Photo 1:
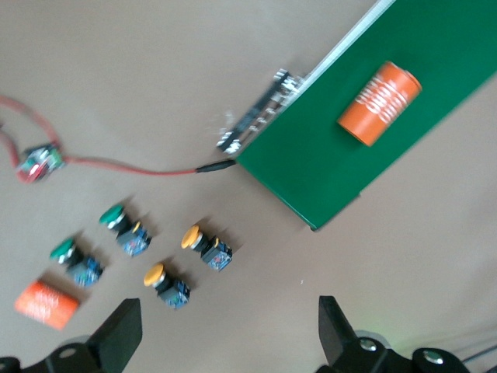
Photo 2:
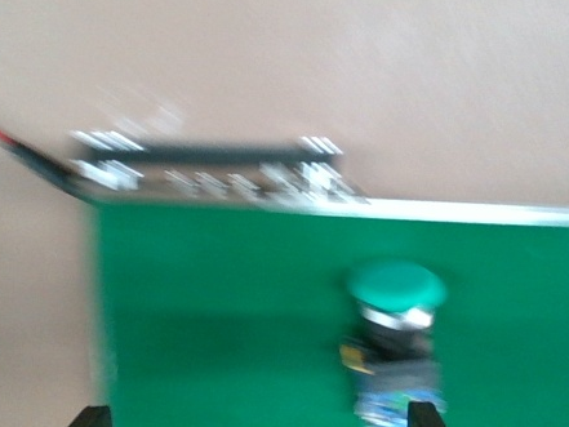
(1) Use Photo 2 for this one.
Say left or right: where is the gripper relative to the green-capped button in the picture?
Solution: left
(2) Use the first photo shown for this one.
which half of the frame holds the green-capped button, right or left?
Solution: left
